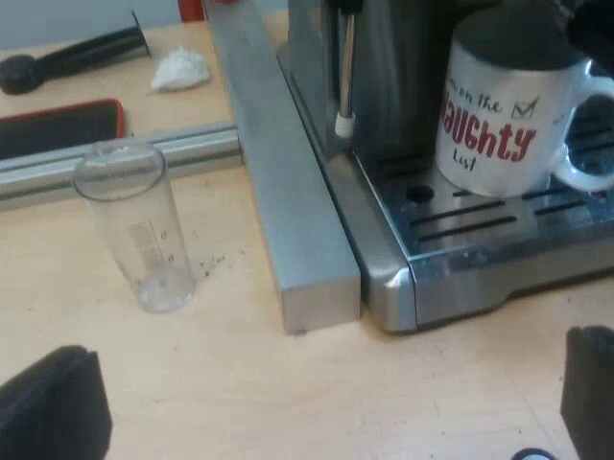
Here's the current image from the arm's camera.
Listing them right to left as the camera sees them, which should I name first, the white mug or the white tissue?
the white mug
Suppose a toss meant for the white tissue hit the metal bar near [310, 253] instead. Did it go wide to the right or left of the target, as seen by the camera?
right
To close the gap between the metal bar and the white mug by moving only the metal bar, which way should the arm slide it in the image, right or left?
right
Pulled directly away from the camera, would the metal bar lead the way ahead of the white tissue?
no
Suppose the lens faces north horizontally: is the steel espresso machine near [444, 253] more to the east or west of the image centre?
east
